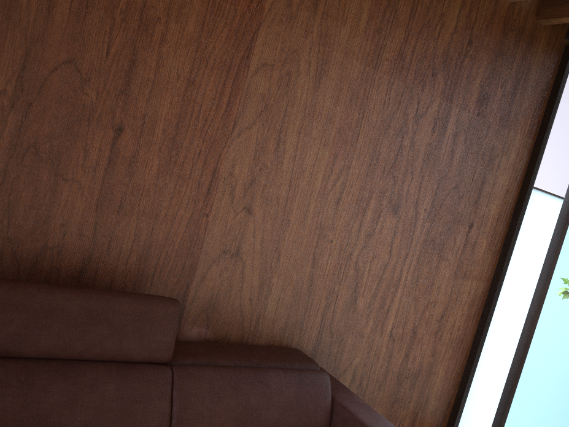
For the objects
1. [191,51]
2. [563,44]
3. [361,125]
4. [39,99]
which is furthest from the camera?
[563,44]

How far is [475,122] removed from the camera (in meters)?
2.58

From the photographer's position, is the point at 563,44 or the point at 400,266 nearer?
the point at 400,266

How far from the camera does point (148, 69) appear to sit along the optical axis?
180 centimetres

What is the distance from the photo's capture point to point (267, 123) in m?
2.05

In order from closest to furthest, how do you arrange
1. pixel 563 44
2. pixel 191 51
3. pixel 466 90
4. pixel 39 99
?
pixel 39 99, pixel 191 51, pixel 466 90, pixel 563 44

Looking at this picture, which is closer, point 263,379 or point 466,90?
point 263,379

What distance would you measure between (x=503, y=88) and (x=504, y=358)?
136 centimetres

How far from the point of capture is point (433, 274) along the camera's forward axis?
264 centimetres

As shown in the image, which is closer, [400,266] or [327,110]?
[327,110]

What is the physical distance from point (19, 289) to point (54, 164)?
402 mm

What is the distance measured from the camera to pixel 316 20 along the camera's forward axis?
6.75 feet

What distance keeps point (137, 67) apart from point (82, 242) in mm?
595

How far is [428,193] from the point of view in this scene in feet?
8.27

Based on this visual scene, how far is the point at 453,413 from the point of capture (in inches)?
115

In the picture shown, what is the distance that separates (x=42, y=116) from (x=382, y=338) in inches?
68.4

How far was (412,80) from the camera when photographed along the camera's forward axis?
2341 mm

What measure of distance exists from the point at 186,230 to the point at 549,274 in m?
1.79

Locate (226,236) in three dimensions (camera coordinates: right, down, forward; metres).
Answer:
(-0.22, 0.09, 2.06)

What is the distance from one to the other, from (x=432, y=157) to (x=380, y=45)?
58 cm

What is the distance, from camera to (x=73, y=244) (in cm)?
180

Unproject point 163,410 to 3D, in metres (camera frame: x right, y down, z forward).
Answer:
(-0.37, 0.61, 1.69)

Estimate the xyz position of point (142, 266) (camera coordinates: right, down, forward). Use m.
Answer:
(-0.50, 0.19, 1.92)
